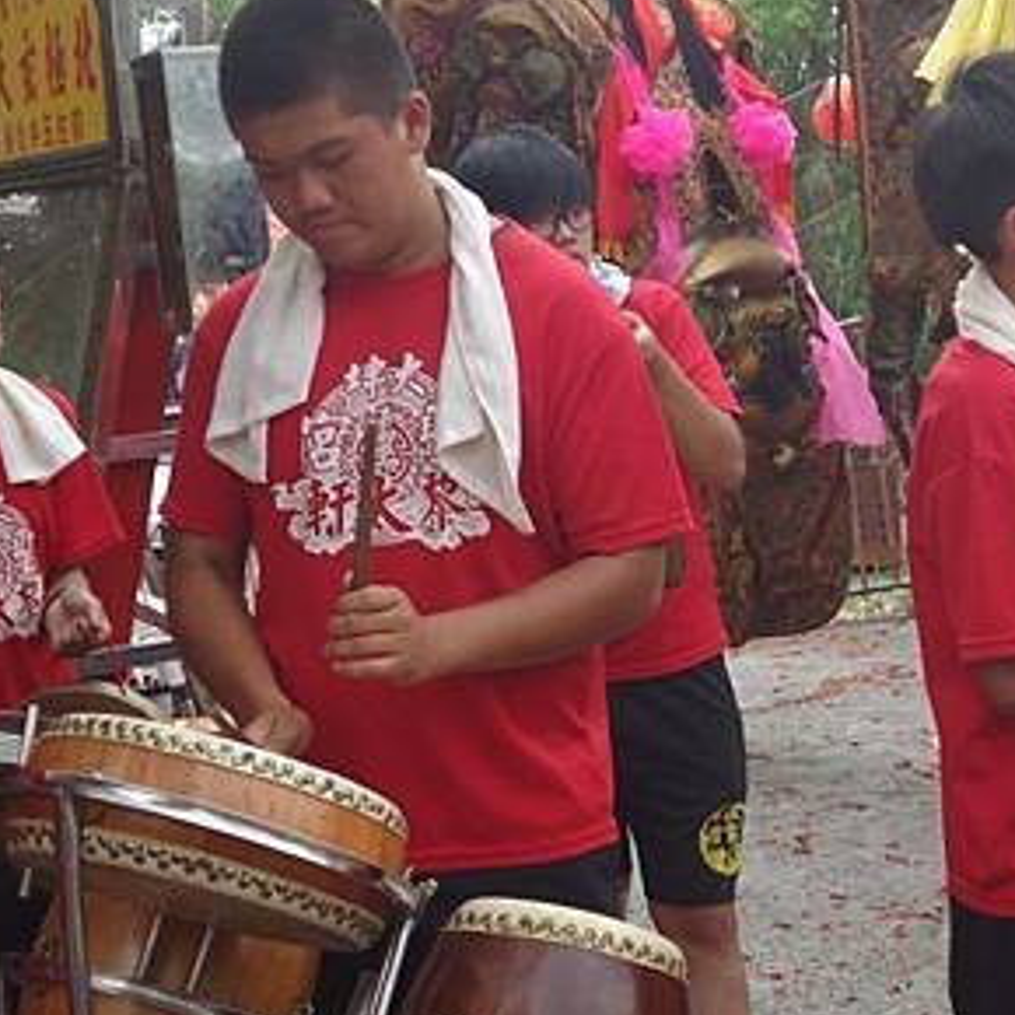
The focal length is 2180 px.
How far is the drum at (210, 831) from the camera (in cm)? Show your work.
Edges: (25, 767), (406, 890)
Physical span ≈ 34.2 cm
Span in the image = √((406 - 25)² + (890 - 767)²) = 400 px
Depth = focal length · physical span / span in the image = 2180 · 34.2 / 400 = 186.4 cm
